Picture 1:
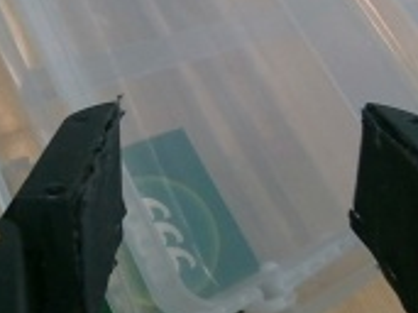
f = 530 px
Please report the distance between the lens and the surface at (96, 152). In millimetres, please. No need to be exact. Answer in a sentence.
Along the camera's viewing axis, the surface at (96, 152) is 86 mm out.
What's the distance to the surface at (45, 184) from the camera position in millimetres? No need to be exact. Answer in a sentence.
Looking through the camera, the surface at (45, 184) is about 76 mm away.
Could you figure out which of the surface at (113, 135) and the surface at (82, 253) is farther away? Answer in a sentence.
Of the surface at (113, 135) and the surface at (82, 253), the one with the larger depth is the surface at (113, 135).
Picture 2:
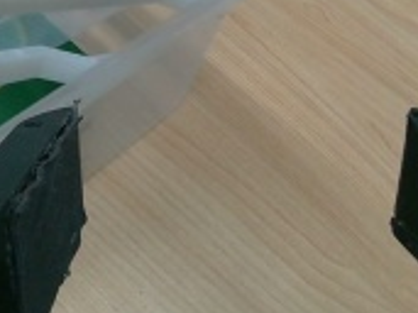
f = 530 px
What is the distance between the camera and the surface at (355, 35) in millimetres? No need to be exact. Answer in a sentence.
From where the picture was taken, the surface at (355, 35) is about 371 mm away.
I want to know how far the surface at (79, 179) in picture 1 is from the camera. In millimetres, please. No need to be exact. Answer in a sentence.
The distance between the lens and the surface at (79, 179) in picture 1 is 77 mm.
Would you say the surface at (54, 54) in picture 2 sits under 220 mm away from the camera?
yep
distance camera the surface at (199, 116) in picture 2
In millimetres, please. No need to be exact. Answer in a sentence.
Relative to the camera, the surface at (199, 116) in picture 2 sits at a depth of 297 mm.
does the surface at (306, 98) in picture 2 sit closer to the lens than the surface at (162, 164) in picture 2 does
nope
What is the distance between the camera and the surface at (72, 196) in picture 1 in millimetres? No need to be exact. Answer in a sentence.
The surface at (72, 196) in picture 1 lies at roughly 73 mm from the camera.
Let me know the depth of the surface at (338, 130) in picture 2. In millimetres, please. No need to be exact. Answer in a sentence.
The distance between the camera and the surface at (338, 130) in picture 2 comes out to 322 mm.
